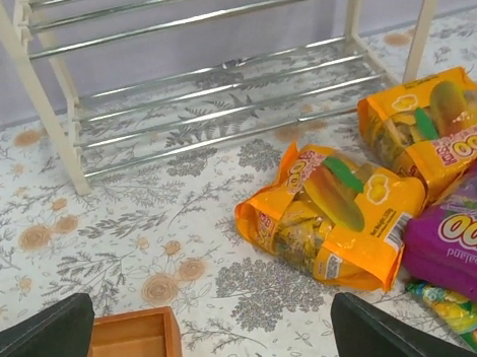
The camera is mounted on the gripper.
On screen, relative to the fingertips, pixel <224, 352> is lower.
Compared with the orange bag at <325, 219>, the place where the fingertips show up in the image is lower.
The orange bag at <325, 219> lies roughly 0.293 m from the fingertips.
